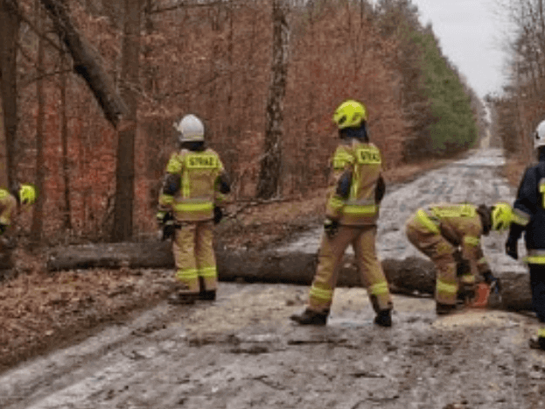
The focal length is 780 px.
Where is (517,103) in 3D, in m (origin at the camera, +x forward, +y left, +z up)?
(50.45, -16.11, 6.65)

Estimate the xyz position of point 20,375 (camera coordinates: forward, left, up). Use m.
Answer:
(6.81, 2.11, -1.45)

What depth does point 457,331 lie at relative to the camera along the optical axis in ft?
26.2

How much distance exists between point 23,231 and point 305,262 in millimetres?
7516

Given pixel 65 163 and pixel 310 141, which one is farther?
pixel 310 141

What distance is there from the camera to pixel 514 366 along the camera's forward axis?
22.1ft

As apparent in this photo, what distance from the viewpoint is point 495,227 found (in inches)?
313

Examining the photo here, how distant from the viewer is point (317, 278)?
8.30m

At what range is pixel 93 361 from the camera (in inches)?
282

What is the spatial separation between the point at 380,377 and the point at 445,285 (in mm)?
2531

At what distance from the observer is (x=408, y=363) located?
6.86m

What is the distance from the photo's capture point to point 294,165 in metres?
30.5

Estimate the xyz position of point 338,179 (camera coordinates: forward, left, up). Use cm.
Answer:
(798, -68, 25)

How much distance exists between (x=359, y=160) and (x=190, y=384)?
294 cm

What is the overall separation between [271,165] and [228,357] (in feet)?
42.3

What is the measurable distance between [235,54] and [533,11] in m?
15.3

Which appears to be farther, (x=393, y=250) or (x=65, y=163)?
(x=65, y=163)

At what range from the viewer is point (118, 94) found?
536 inches

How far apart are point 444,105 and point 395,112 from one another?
20097 millimetres

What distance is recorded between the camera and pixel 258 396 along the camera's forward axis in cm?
607

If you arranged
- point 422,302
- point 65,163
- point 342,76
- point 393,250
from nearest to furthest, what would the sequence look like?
point 422,302 → point 393,250 → point 65,163 → point 342,76

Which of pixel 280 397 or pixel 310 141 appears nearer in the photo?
pixel 280 397

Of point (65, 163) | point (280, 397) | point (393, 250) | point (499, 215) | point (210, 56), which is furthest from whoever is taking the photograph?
point (210, 56)
